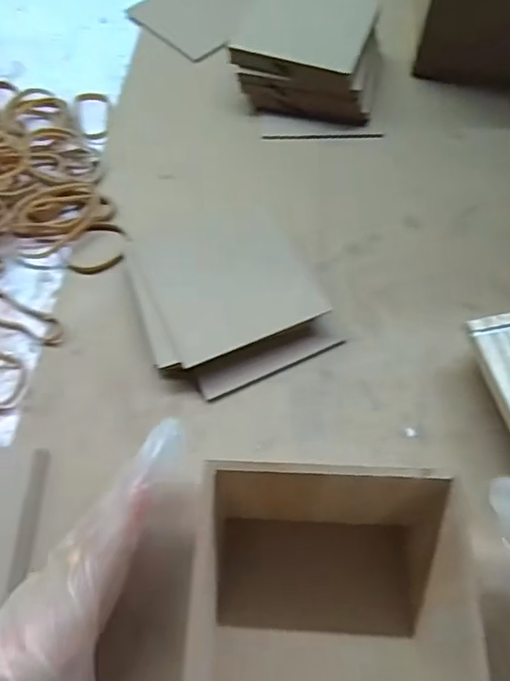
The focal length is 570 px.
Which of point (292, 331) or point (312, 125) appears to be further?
point (312, 125)

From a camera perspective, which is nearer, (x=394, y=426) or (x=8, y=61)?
(x=394, y=426)

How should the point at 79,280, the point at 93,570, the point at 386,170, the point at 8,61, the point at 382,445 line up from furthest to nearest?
the point at 8,61
the point at 386,170
the point at 79,280
the point at 382,445
the point at 93,570

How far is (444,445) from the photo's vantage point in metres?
0.355

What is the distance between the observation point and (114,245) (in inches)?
16.79

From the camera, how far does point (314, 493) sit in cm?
32.8

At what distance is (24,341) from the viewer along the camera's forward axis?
39.9cm

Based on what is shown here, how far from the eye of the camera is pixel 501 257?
0.428 meters

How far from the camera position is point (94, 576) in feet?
0.840

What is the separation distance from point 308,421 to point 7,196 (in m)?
0.290

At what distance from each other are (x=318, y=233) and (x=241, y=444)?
17.6cm

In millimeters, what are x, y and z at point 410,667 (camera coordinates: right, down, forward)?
(79, 166, 290)

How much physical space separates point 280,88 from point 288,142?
4.5 cm

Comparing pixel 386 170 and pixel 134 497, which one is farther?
pixel 386 170

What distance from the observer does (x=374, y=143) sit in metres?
0.484

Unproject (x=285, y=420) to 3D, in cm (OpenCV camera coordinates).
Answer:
(2.0, 5.2, 37.4)

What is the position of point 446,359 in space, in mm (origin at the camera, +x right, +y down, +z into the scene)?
(130, 13, 383)

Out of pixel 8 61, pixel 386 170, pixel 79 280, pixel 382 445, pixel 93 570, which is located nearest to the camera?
pixel 93 570

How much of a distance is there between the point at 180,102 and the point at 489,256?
302mm

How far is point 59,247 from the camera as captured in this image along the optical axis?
1.420 ft

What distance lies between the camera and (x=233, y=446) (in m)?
0.361

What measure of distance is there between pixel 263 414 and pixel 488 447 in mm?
142

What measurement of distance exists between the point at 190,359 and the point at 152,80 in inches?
12.09
